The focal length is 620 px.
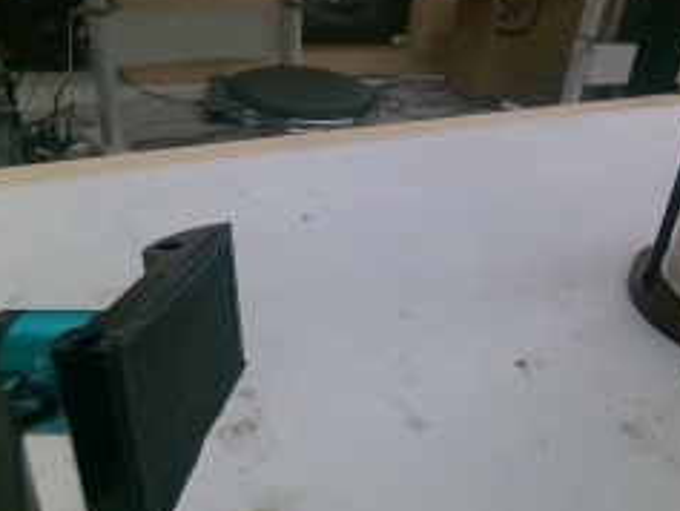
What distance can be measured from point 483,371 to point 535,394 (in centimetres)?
2.3

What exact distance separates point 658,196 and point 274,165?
0.274m

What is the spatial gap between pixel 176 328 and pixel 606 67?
245.5cm

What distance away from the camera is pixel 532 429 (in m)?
0.228

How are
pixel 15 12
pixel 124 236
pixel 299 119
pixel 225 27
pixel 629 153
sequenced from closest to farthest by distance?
pixel 124 236
pixel 629 153
pixel 299 119
pixel 225 27
pixel 15 12

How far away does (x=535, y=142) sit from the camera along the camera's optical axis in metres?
0.506

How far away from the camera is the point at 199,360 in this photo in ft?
0.292

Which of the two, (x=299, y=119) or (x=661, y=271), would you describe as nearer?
(x=661, y=271)

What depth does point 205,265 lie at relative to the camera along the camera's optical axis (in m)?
0.092

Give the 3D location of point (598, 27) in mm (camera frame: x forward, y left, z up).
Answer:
(2137, -930, 822)

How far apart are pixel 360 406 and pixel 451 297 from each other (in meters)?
0.089

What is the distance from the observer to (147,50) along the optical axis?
72.59 inches

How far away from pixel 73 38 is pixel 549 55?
1.837 metres

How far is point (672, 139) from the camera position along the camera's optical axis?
549 millimetres

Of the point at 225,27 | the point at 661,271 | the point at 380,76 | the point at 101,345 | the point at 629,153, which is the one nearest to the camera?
the point at 101,345

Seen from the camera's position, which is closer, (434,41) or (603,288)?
(603,288)

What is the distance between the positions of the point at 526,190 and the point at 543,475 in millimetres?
245

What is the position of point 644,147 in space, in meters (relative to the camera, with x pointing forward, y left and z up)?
(0.519, -0.267, 0.095)

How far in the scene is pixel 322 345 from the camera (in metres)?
0.264

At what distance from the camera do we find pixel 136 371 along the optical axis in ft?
0.237

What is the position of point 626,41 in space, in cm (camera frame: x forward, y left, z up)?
(224.9, -109.3, 81.6)

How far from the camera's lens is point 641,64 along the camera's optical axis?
1.369 metres

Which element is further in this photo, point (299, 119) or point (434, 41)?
point (434, 41)
